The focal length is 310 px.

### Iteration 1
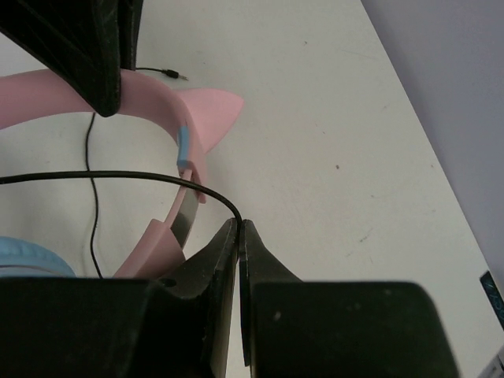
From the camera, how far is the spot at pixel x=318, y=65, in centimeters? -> Approximately 48.8 cm.
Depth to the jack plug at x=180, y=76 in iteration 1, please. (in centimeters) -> The camera is 39.6 cm from the jack plug at x=180, y=76 in iteration 1.
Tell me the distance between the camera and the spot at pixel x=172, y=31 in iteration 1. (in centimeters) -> Maybe 40.6 cm.

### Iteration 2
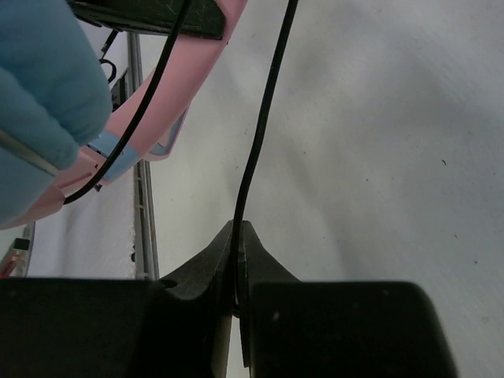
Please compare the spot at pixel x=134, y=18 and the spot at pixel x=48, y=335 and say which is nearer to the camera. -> the spot at pixel x=48, y=335
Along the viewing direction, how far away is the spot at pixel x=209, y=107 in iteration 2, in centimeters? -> The spot at pixel x=209, y=107 in iteration 2 sits about 33.6 cm away.
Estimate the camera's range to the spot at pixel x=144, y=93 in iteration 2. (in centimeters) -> I'd estimate 16.3 cm.
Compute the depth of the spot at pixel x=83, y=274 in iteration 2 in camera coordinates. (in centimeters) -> Close to 46.5 cm.
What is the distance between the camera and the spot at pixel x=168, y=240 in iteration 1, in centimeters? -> About 11.0 cm from the camera.
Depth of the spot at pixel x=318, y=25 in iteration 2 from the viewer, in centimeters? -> The spot at pixel x=318, y=25 in iteration 2 sits about 25.2 cm away.
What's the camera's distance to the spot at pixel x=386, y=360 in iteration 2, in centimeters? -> It's about 3.0 cm away.
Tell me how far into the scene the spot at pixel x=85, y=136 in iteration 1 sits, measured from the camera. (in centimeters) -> Roughly 33.8 cm from the viewpoint.
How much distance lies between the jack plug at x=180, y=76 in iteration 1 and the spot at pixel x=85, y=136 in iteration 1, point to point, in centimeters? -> Best guess: 13.8 cm.
